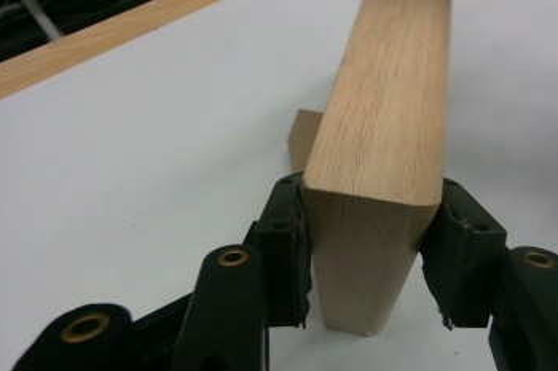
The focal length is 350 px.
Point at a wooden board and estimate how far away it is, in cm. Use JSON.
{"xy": [373, 171], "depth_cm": 7.5}
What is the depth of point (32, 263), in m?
0.192
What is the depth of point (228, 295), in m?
0.061
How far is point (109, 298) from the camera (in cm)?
18.0
